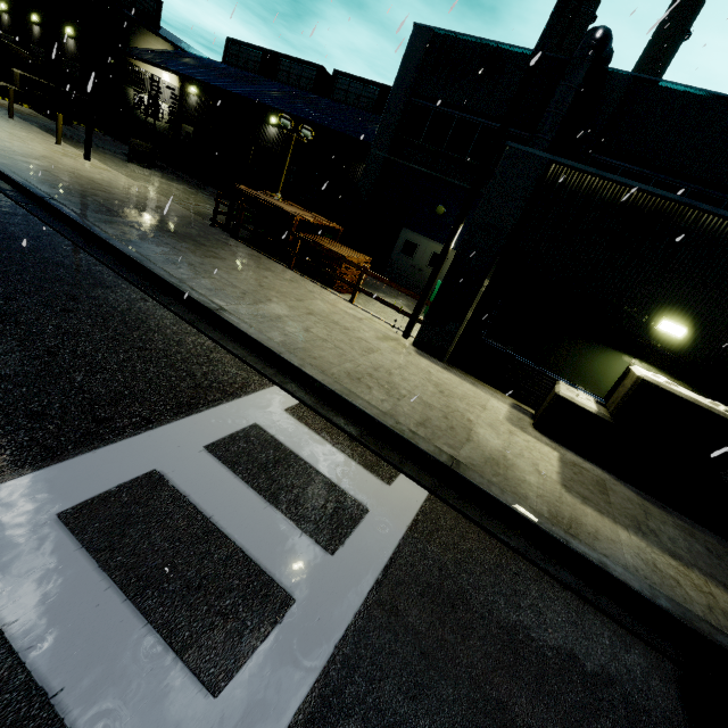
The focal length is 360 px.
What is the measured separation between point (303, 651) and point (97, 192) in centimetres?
1351

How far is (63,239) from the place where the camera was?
25.3ft

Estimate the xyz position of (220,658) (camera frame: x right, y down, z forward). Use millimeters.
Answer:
(-991, 2026, 2508)

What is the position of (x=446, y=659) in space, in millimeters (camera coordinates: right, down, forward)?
(700, 2506, 3090)

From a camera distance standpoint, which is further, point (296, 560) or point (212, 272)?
point (212, 272)

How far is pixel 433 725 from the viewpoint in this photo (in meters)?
2.64

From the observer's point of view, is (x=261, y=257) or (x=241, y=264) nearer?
(x=241, y=264)

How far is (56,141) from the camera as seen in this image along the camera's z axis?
15.4 m

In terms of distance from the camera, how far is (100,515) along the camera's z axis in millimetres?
3035

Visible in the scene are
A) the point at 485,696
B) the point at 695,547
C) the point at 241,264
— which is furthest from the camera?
the point at 241,264

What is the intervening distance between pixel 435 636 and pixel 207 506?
7.83 ft

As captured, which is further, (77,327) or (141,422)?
(77,327)

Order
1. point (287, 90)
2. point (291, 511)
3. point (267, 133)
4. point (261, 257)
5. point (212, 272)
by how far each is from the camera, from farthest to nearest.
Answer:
point (267, 133) > point (287, 90) > point (261, 257) > point (212, 272) > point (291, 511)

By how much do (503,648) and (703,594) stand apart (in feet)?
11.8

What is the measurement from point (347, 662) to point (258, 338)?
4901mm

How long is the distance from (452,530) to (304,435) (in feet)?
7.40

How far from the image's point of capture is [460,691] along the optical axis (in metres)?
2.91

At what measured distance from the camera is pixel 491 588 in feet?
12.9

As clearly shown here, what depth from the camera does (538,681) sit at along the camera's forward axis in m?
3.22

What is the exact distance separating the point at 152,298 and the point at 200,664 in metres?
6.19

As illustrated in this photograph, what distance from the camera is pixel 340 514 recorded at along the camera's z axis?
403 cm

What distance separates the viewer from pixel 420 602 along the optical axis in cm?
346

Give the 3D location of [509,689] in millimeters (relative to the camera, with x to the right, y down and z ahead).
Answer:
(1221, 2744, 3064)
